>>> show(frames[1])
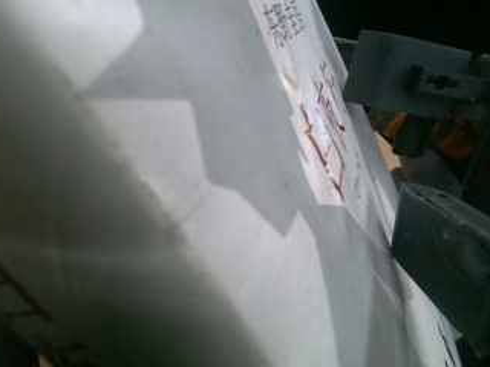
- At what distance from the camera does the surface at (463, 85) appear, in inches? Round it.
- 5 in
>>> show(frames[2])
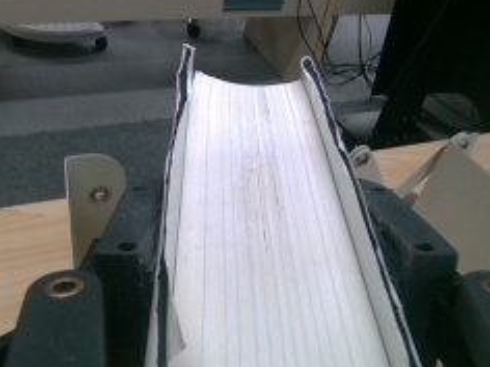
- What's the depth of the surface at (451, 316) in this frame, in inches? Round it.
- 3 in
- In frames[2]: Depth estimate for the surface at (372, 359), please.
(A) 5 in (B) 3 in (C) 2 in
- (B) 3 in
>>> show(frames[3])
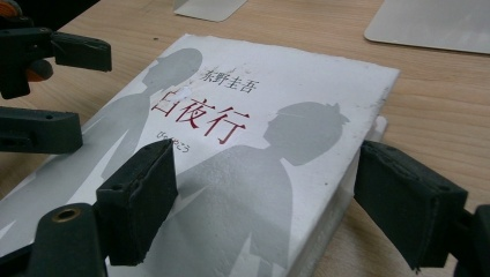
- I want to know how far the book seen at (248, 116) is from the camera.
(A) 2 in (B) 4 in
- (B) 4 in
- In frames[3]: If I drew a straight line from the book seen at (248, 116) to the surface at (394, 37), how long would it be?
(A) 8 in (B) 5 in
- (B) 5 in
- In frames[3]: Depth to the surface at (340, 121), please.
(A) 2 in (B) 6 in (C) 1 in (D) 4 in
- (D) 4 in
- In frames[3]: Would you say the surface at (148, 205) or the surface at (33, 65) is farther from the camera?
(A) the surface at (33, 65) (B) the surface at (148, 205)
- (A) the surface at (33, 65)
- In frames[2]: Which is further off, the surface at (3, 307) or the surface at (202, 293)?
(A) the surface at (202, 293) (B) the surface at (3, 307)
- (B) the surface at (3, 307)
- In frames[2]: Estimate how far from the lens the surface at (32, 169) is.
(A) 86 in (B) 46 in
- (B) 46 in
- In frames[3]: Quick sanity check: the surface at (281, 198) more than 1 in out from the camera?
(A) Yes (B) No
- (A) Yes
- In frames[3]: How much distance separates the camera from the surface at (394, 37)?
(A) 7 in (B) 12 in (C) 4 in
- (A) 7 in
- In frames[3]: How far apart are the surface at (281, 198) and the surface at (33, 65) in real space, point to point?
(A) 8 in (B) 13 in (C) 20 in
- (A) 8 in
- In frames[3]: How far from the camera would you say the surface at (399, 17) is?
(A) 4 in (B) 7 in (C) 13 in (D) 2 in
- (B) 7 in
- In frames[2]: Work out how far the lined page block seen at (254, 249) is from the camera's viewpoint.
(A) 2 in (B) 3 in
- (B) 3 in
